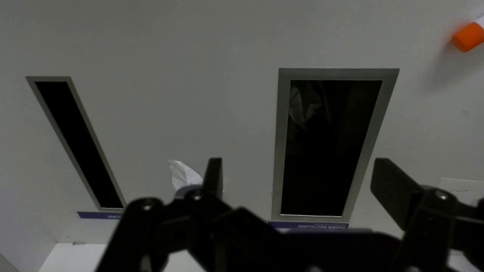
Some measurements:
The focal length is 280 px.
The width across the paper-recycling cut-out at (325, 151) works out to 0.162 metres.
The paper-recycling cut-out at (325, 151) has a depth from the camera of 0.469 metres.
The depth of the neighboring cut-out at (77, 140) is 0.484 metres.
